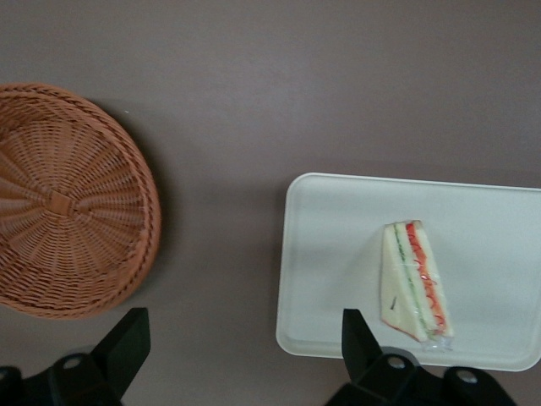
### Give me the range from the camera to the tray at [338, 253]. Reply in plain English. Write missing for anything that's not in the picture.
The distance from the camera to the tray at [338, 253] is 0.449m.

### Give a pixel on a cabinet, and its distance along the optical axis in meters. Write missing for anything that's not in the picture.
missing

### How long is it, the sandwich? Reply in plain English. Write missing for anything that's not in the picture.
The estimate for the length of the sandwich is 0.147m.

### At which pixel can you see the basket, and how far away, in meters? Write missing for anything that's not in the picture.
[71, 199], 0.429m

